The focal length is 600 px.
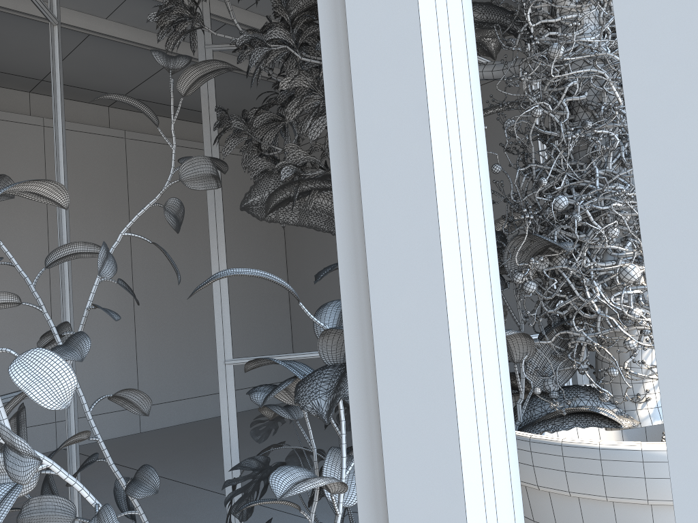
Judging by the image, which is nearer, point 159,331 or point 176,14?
point 176,14

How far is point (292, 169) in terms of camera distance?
1.47m

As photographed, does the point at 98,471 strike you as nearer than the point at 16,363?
No

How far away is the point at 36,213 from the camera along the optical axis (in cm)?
698

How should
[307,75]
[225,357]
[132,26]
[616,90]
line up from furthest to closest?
1. [132,26]
2. [225,357]
3. [307,75]
4. [616,90]

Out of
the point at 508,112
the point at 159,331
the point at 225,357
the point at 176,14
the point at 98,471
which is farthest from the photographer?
the point at 159,331

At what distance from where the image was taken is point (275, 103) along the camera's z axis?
6.52ft

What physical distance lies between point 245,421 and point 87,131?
163 inches

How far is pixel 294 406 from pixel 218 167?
609 mm

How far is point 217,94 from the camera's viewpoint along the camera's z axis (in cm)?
808

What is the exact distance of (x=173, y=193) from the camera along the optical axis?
824cm

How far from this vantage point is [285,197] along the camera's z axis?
59.9 inches

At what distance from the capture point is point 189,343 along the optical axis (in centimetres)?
816

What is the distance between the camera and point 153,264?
7925mm

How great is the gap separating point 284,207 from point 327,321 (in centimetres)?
69

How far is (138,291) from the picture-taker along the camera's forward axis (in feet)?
25.4

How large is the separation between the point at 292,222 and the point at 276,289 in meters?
7.72

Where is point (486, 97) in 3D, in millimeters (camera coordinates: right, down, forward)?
(1572, -1884, 6918)

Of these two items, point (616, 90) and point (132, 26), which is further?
point (132, 26)

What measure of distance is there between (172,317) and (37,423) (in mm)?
2027

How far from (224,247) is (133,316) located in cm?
609

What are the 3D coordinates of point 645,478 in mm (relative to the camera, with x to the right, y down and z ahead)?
(383, 281, 782)

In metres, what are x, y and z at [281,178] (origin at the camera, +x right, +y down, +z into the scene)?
(-0.16, -0.20, 1.44)
